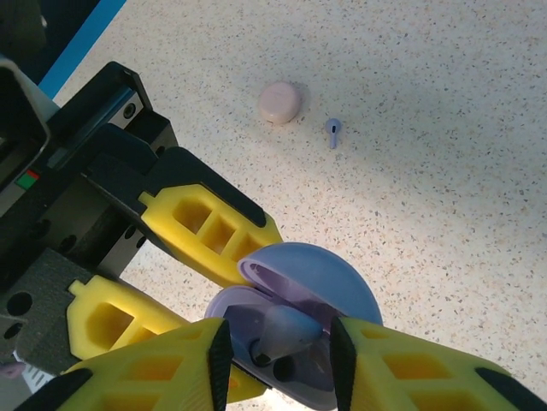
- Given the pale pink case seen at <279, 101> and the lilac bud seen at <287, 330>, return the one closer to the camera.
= lilac bud
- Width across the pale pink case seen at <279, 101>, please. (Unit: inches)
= 1.9
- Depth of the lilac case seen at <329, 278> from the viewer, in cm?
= 9.3
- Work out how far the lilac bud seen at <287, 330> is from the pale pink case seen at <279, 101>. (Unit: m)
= 0.318
